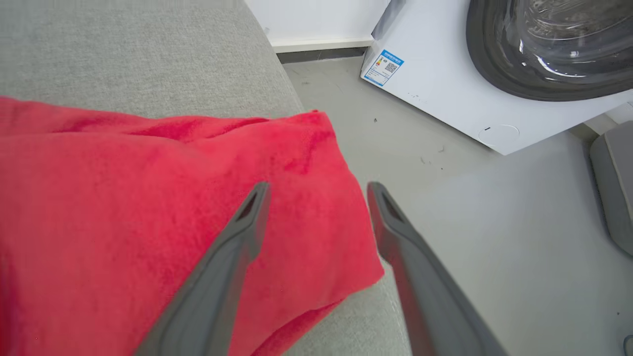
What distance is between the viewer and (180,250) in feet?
0.37

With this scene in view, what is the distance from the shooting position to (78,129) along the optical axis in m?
0.12

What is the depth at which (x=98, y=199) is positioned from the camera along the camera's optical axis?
0.11 m

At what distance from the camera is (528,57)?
531 millimetres

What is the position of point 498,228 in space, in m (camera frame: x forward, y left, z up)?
(0.730, -0.561, -0.165)

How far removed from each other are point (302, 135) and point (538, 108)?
826 millimetres

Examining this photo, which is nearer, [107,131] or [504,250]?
[107,131]

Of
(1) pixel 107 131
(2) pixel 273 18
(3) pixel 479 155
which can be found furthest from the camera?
(3) pixel 479 155

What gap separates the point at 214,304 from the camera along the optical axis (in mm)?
60

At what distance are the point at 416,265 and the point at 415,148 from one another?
72.1 cm

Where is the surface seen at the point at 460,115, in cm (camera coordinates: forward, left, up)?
(75.4, -45.5, 18.7)

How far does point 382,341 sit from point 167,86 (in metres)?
0.23

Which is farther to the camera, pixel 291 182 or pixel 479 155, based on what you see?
pixel 479 155

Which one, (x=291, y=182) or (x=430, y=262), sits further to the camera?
(x=291, y=182)

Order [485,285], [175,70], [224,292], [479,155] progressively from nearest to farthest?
[224,292], [175,70], [485,285], [479,155]

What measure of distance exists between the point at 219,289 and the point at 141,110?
0.15m

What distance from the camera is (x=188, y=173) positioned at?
0.414 ft

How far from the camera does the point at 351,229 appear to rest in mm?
154

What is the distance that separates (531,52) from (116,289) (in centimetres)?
78.1

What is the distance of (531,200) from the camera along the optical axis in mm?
838

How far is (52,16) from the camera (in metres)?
0.16

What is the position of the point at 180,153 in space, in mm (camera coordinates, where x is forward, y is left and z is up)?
(131, 73, 12)

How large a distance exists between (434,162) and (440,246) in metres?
0.25
